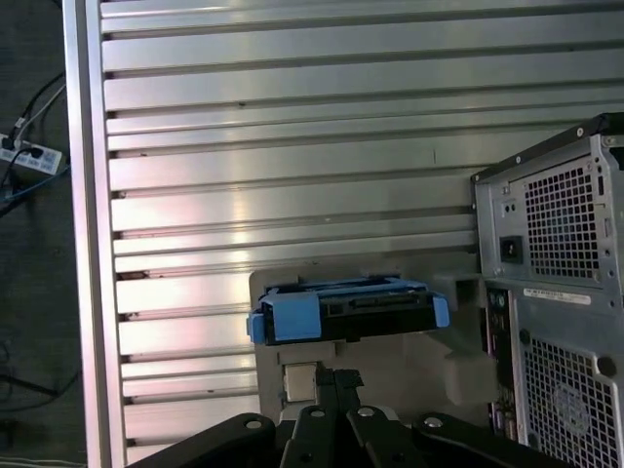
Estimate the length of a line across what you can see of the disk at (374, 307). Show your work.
True size ≈ 11.0 cm
Edges: (248, 318), (447, 301)
Size in pixels = √((447 − 248)² + (318 − 301)²) = 200 px
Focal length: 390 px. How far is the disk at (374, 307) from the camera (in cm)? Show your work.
Depth = focal length × true size ÷ size in pixels = 390 × 11.0 ÷ 200 = 21.4 cm
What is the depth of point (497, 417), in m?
0.350
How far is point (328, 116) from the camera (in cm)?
38.7
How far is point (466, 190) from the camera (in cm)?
38.6
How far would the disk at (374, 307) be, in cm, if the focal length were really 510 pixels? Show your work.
Depth = focal length × true size ÷ size in pixels = 510 × 11.0 ÷ 200 = 28.1 cm
